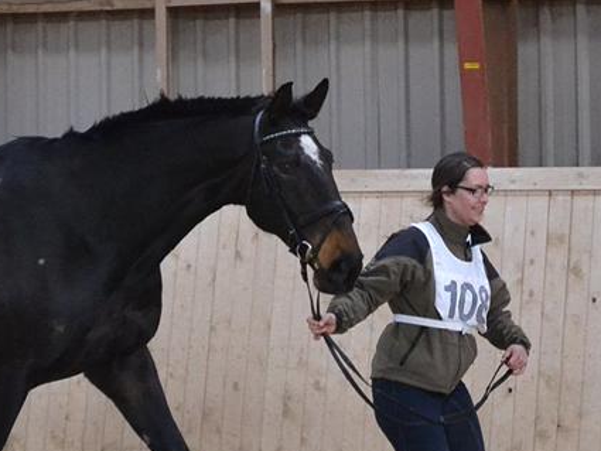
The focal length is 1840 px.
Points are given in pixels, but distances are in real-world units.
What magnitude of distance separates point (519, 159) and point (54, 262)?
5.29 m

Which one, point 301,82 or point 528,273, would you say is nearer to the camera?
point 528,273

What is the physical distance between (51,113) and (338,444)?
4.76 meters

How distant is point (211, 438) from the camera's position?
9601 mm

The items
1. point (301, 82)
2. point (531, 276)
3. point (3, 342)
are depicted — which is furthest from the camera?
point (301, 82)

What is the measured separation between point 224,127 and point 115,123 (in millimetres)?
485

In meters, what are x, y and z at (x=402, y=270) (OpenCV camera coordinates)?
(0.40, 0.18, 7.19)

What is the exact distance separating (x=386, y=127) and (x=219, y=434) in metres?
3.54

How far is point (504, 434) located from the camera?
9.16 meters

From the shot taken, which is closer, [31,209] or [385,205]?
[31,209]

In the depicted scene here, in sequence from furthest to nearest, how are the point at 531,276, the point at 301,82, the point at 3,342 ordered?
the point at 301,82 → the point at 531,276 → the point at 3,342

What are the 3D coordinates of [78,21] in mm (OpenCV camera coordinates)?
(-1588, -1457, 13141)

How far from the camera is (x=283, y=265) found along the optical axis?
9.62 m

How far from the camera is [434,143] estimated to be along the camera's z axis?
1240cm

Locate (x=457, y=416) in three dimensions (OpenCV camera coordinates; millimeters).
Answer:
(616, 748, 7251)

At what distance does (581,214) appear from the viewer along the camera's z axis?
9.23 m

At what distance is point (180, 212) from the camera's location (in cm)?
760

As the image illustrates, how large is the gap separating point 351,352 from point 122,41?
433 centimetres

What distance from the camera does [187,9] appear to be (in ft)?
42.1

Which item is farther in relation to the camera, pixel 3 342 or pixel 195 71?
pixel 195 71

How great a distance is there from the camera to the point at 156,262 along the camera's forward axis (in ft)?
25.1

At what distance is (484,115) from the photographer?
1149 centimetres

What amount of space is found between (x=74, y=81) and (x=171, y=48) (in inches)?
30.9
